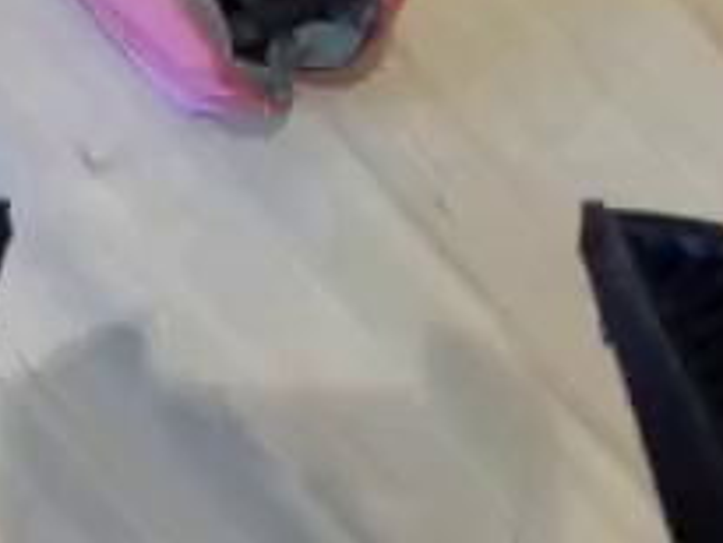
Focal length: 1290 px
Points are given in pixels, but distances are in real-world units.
The spot at pixel (107, 273) is how far from the spot at pixel (252, 400)? A rough figure will do. 7 centimeters
From where this photo was taken, how far away is the spot at pixel (107, 128)? A rough figure will do. 46 centimeters
Find the depth of the spot at pixel (107, 273). A rough figure will do. 46 centimeters
